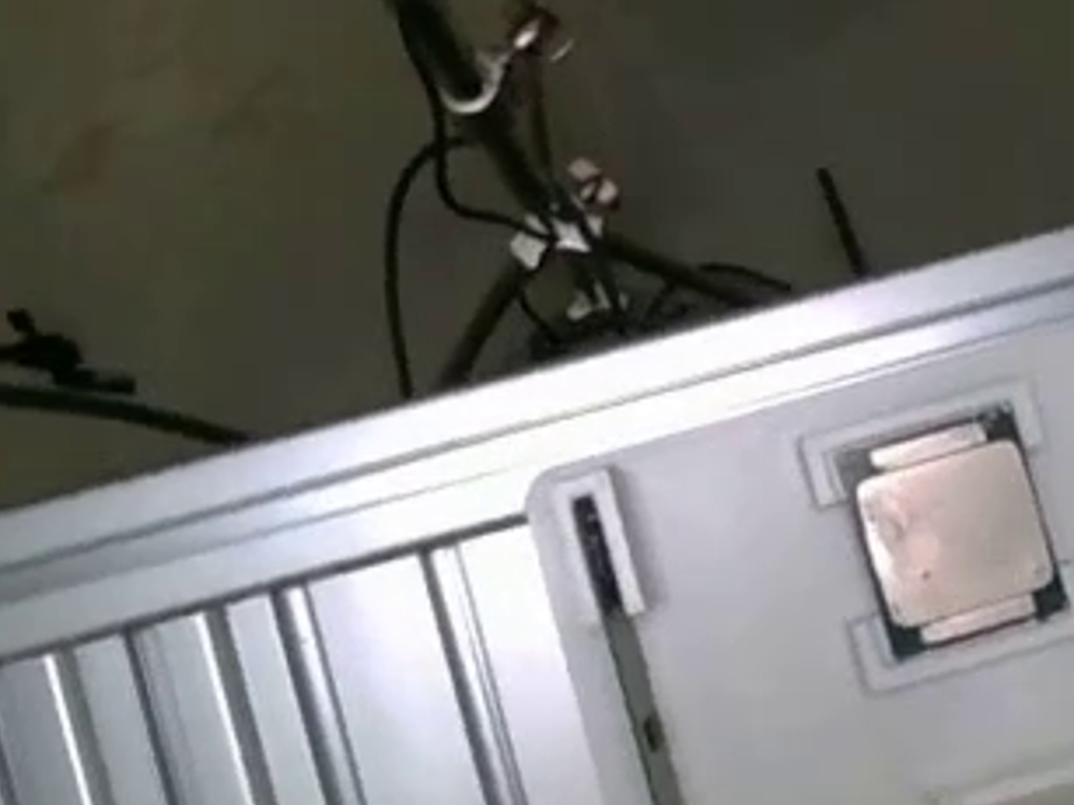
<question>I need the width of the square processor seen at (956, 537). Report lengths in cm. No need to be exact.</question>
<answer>4 cm</answer>
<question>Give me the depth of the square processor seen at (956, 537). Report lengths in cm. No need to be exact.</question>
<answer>34 cm</answer>
